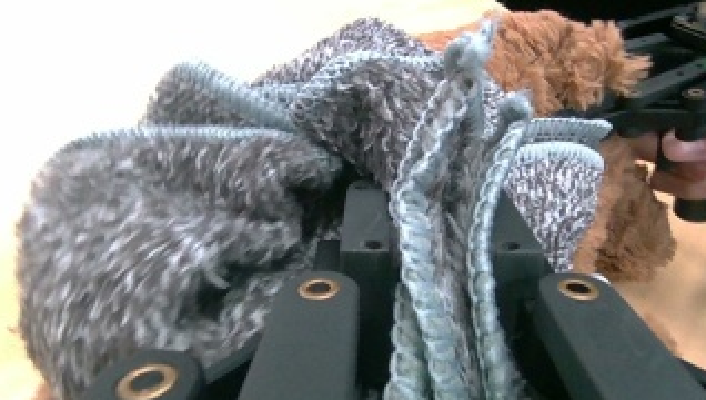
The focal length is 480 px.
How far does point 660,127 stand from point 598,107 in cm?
2.7

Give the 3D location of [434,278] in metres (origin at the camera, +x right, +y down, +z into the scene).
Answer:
(0.014, 0.014, 0.083)

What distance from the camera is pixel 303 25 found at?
391mm

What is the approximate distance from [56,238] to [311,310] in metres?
0.07

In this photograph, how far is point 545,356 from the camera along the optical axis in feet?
0.23

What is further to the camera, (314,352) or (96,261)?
(96,261)

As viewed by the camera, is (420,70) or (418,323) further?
(420,70)

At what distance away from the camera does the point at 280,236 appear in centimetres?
10.3

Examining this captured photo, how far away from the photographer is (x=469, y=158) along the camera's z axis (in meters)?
0.10

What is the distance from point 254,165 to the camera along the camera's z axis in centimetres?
10.4

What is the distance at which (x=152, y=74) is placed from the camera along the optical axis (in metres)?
0.30

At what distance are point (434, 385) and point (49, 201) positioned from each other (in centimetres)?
9.2

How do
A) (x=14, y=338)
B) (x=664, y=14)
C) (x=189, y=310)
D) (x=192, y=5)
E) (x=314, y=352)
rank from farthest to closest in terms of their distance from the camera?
1. (x=192, y=5)
2. (x=664, y=14)
3. (x=14, y=338)
4. (x=189, y=310)
5. (x=314, y=352)

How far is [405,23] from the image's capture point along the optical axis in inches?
17.71

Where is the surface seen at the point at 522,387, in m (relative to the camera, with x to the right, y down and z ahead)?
(0.027, 0.030, 0.073)

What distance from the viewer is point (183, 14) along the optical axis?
13.94 inches

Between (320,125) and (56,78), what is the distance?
230 mm

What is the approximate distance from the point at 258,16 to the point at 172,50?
0.09 m

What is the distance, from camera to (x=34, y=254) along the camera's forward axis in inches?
4.13

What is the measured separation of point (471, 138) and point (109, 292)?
7.6 centimetres

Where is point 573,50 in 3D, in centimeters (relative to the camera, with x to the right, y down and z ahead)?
(9.2, -6.2, 19.7)

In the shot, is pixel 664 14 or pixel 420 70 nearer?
pixel 420 70

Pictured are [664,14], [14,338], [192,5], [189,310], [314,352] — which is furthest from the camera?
[192,5]
